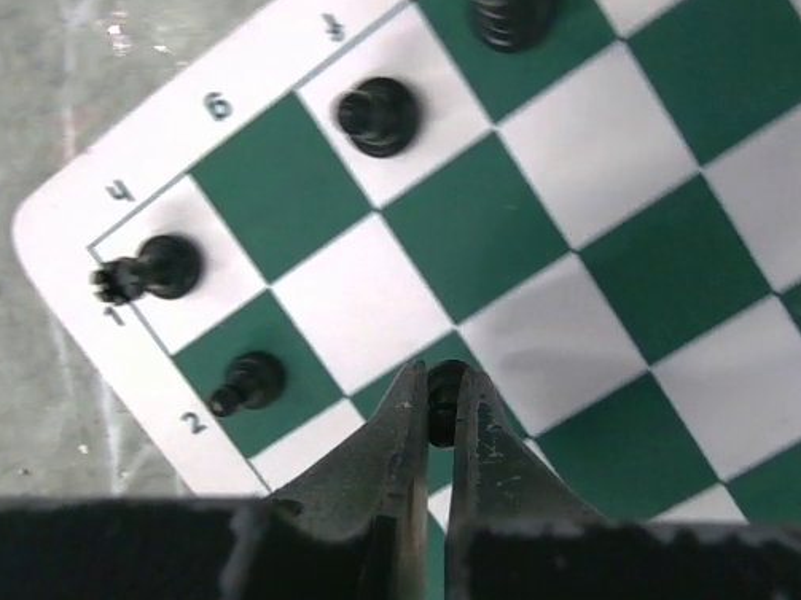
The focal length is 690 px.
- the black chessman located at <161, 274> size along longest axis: 2.9 centimeters
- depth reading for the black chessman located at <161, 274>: 17.7 centimeters
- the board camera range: 17.0 centimeters
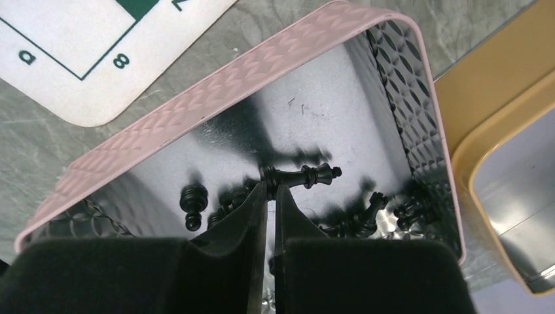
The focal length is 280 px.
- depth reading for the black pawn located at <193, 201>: 16.0 centimeters
